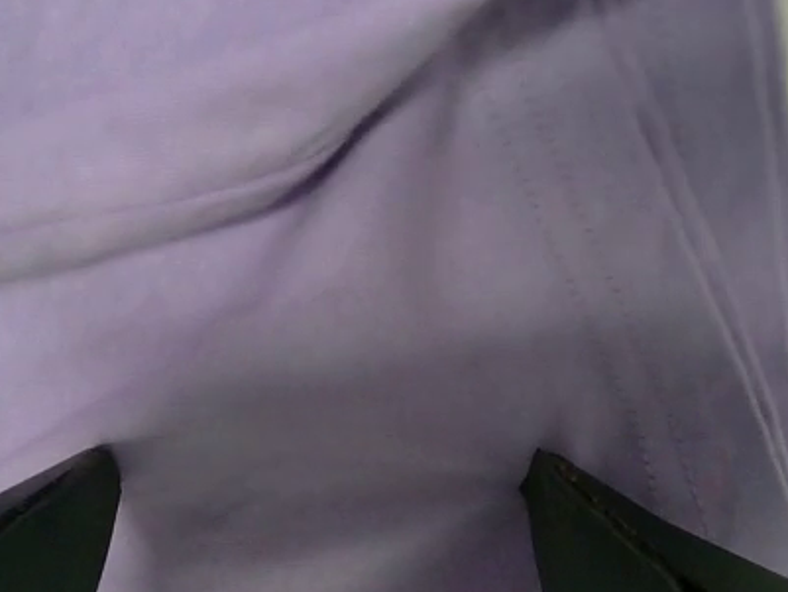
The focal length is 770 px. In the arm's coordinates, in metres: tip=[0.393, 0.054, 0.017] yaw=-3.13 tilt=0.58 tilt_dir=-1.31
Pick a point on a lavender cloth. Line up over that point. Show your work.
Lavender cloth: pixel (325, 207)
Spot straight below the gripper: (325, 464)
Offset right in the image ≈ 0.001 m
Offset up in the image ≈ 0.050 m
Image right, in the arm's axes = (cos(yaw), sin(yaw)) = (cos(-3.13), sin(-3.13)) = (-1.000, -0.012)
Image up, in the arm's axes = (-sin(yaw), cos(yaw)) = (0.012, -1.000)
Move = offset right * image right + offset up * image up = 0.001 * (-1.000, -0.012) + 0.050 * (0.012, -1.000) = (0.000, -0.050) m
Target = tip + move = (0.393, 0.054) + (0.000, -0.050) = (0.393, 0.004) m
Distance to move = sqrt(0.000^2 + (-0.050)^2) = 0.050 m
Lined up before the move (within 0.02 m)? 0.050 >= 0.02, so no
